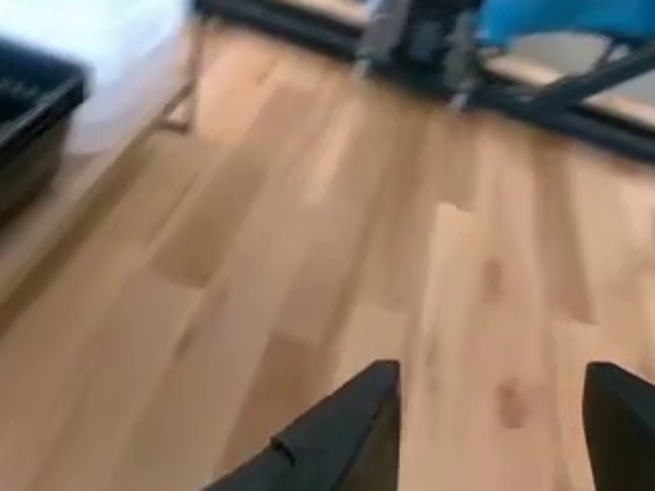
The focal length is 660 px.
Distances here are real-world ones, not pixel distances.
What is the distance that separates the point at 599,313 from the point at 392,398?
435mm

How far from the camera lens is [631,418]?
7.9cm

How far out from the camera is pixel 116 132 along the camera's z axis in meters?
0.43

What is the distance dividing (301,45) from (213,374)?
0.45 metres

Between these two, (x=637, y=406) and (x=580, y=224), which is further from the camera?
(x=580, y=224)

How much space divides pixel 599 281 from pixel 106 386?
36.9 centimetres

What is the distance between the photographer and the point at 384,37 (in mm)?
713

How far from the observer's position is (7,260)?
34.1 cm

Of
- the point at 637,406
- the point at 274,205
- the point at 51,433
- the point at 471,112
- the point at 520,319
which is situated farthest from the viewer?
the point at 471,112

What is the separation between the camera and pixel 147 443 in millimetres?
329

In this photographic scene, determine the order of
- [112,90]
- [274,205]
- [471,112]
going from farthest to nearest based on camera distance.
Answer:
[471,112], [274,205], [112,90]

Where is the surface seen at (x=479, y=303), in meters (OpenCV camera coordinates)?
(0.109, 0.041, 0.457)

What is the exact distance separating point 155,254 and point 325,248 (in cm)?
11.1

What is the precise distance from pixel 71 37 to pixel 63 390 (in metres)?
0.18

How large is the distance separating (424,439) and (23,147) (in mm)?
243

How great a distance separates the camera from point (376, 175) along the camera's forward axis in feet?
1.82

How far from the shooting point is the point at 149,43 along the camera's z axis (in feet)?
1.38

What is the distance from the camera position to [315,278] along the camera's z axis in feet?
1.45

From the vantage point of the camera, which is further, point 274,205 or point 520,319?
point 274,205

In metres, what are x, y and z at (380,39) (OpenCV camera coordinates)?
(0.058, -0.219, 0.711)

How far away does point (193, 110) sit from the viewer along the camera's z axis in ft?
1.87

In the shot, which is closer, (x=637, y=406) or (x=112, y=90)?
(x=637, y=406)

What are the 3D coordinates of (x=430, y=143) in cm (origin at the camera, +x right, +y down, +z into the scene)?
(9.9, -9.7, 62.2)
